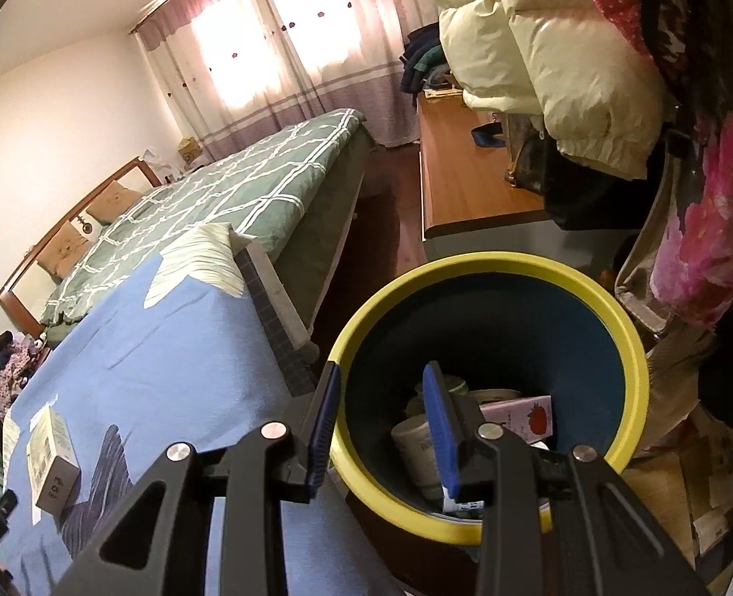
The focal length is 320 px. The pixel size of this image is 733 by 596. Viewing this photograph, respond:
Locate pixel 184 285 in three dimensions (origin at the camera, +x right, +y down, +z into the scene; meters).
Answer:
(-0.197, -0.013, 0.303)

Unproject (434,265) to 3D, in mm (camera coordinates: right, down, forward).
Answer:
(61, -29, 279)

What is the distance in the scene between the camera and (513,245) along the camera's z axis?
1.783 ft

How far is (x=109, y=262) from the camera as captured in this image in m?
1.419

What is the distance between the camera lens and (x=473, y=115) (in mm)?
1016

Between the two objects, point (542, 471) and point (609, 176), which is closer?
point (542, 471)

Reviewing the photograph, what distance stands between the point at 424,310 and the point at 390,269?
4.252 feet

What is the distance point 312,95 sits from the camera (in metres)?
2.428

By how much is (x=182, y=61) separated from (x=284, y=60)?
1189 mm

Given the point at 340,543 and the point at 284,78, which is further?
the point at 284,78

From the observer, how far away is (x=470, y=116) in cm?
102.0

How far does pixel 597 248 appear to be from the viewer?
49.5 cm

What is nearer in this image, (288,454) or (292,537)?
(288,454)

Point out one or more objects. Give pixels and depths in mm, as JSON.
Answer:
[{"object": "green checked cover", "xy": [239, 182], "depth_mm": 1303}, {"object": "white cup", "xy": [420, 451], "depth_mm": 264}, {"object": "pink strawberry carton", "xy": [529, 414], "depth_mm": 283}, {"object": "wooden bench", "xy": [466, 172], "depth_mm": 675}]

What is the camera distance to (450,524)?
12.9 centimetres

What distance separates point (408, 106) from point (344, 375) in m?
2.717

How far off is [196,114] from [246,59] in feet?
2.725

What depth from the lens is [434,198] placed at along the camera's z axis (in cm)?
63.3
